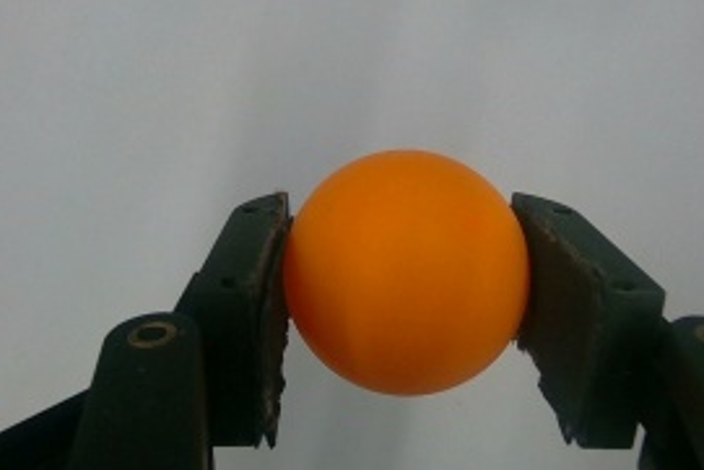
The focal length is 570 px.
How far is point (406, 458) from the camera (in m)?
0.22
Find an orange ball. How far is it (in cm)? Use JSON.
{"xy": [406, 268], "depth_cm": 6.9}
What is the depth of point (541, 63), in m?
0.24
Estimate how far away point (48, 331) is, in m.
0.27
